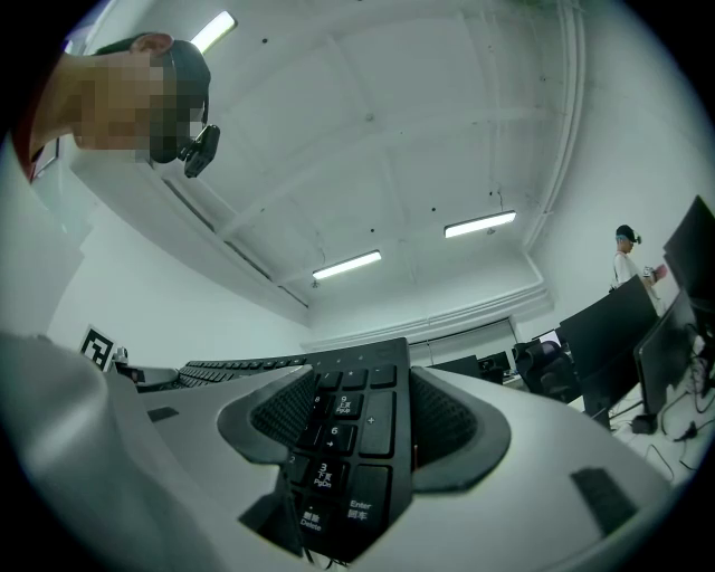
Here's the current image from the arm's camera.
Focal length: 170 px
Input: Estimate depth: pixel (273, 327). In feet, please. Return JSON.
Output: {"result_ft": 10.3}
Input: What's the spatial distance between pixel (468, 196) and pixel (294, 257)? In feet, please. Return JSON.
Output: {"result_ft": 11.1}
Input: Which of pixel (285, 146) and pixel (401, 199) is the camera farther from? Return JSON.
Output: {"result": "pixel (401, 199)"}
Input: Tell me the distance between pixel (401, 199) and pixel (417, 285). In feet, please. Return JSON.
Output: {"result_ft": 5.9}
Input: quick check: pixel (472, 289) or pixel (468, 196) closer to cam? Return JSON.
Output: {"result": "pixel (468, 196)"}
